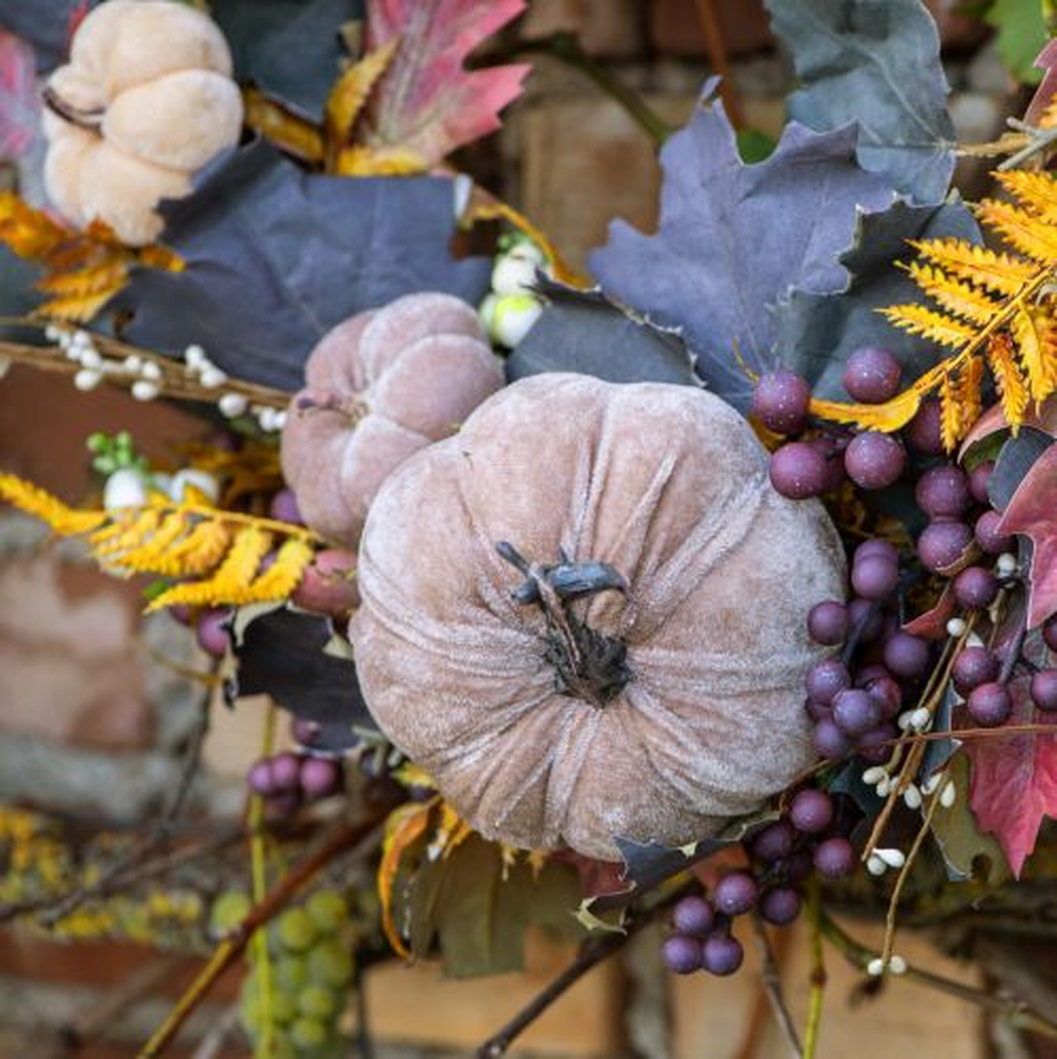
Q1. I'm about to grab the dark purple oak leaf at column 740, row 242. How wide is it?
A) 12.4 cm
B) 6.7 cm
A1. B

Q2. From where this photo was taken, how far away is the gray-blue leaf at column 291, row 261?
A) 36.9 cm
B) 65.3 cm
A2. B

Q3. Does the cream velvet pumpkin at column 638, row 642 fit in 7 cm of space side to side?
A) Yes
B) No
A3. B

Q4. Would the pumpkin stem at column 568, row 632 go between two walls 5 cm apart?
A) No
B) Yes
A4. B

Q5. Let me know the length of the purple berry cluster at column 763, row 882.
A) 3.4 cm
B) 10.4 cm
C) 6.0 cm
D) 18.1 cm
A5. C

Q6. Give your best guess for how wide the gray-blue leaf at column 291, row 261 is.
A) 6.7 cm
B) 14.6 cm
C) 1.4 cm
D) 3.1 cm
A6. A

